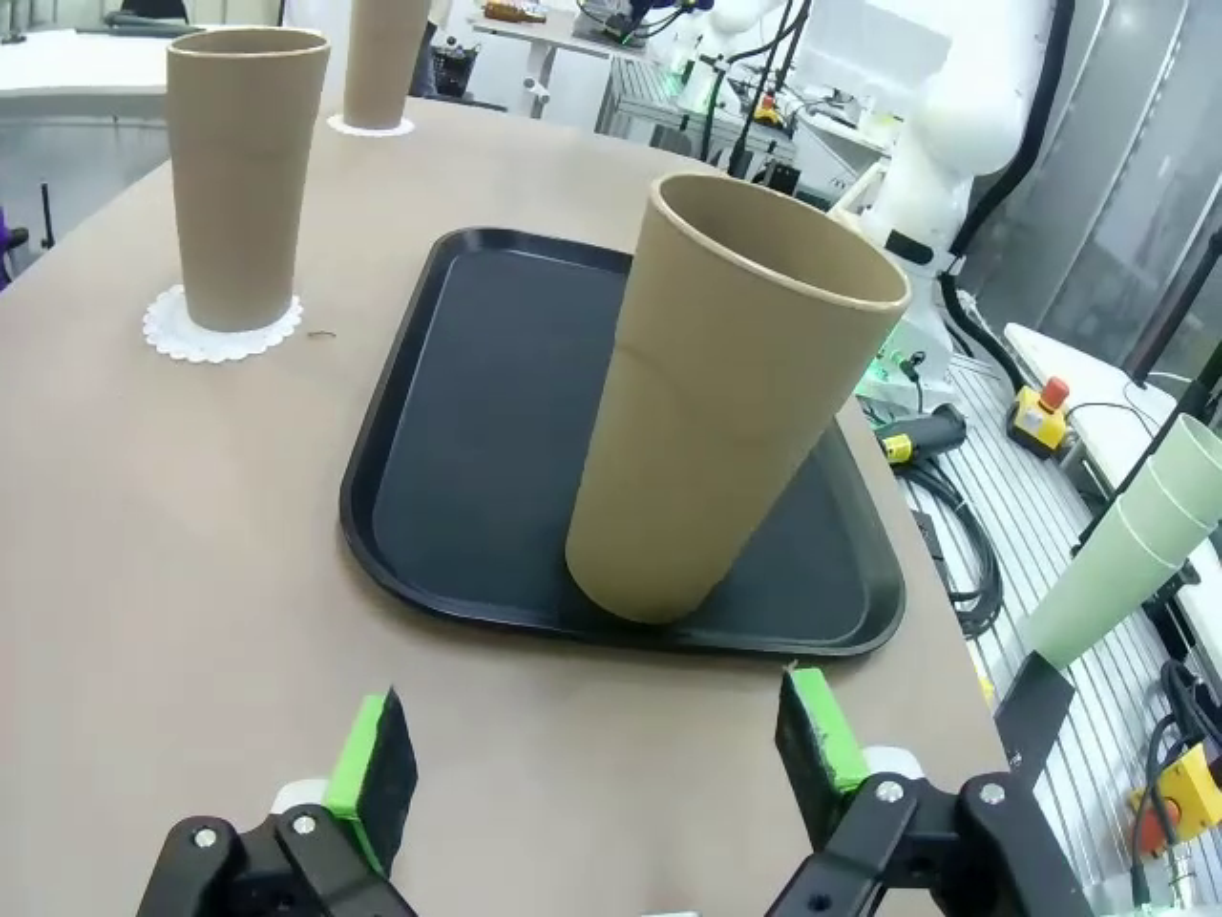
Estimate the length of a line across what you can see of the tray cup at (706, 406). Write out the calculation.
Real size ≈ 7.1 cm
Edge pixels: (605, 381), (820, 434)
Apparent size = √((820 - 605)² + (434 - 381)²) = 221 px
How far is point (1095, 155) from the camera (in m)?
2.099
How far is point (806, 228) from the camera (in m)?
0.223
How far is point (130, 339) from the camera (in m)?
0.322
